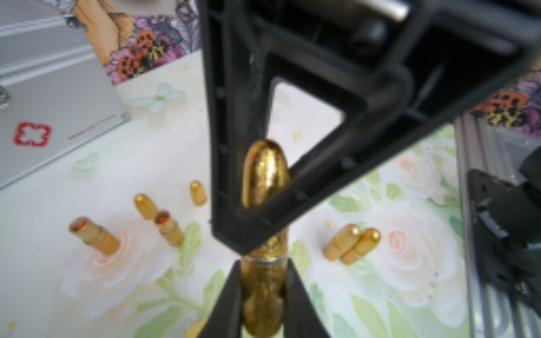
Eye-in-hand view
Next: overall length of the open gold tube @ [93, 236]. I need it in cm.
5.9 cm
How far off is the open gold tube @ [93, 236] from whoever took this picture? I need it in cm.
20.2 cm
